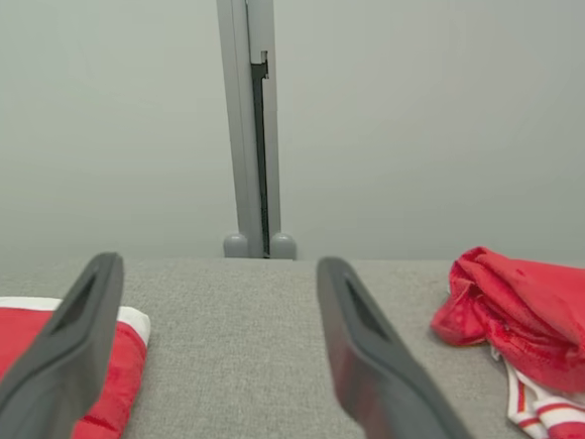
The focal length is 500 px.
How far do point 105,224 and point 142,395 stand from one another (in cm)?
52.5

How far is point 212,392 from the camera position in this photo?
285 millimetres

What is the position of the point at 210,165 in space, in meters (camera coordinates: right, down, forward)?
(-0.119, -0.079, 0.703)

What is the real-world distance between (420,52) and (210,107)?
26.9cm

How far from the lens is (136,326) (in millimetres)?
308

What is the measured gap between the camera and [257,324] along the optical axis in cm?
34.9

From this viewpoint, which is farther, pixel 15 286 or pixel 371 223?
pixel 371 223

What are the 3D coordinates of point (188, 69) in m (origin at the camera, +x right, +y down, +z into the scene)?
(-0.138, -0.198, 0.646)

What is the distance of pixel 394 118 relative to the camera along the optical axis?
0.662 metres

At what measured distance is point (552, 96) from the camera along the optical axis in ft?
2.101

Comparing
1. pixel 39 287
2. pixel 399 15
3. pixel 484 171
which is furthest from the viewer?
pixel 484 171

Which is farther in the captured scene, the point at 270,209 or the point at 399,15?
the point at 270,209

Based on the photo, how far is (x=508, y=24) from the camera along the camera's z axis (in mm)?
608

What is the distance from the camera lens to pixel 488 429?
267 mm

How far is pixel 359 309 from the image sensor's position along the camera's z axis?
0.094 m

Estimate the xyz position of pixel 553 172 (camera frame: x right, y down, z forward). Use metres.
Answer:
(0.330, -0.060, 0.681)

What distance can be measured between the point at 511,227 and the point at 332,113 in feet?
0.963

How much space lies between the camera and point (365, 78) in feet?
2.108

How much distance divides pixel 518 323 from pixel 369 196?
416 millimetres

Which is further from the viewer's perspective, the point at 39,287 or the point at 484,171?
the point at 484,171

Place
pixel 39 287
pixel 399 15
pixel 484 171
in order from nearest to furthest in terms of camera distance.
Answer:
1. pixel 39 287
2. pixel 399 15
3. pixel 484 171

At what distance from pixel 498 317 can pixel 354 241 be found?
1.387 feet

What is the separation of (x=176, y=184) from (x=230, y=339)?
1.405ft
